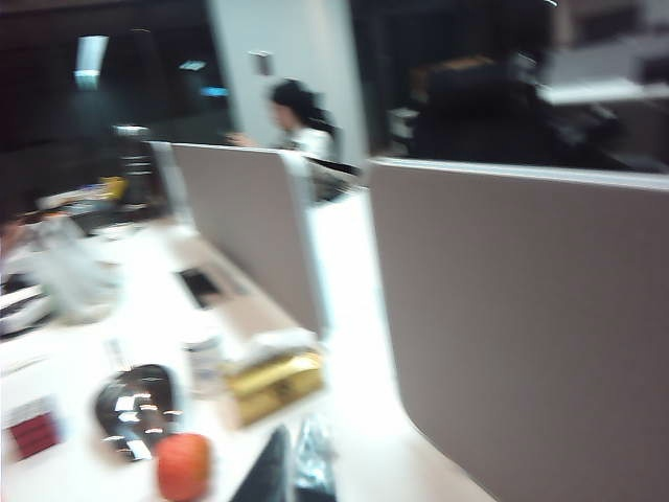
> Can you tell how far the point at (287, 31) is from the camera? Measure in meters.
Approximately 4.653 meters
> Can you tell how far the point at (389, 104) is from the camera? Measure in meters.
Approximately 5.045 meters
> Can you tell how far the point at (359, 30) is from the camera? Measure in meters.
Approximately 4.756 meters
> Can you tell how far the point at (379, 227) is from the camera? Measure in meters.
Approximately 0.475 meters
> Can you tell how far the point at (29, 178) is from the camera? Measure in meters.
Approximately 4.303 meters
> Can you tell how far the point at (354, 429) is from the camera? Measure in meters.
Approximately 0.615 meters
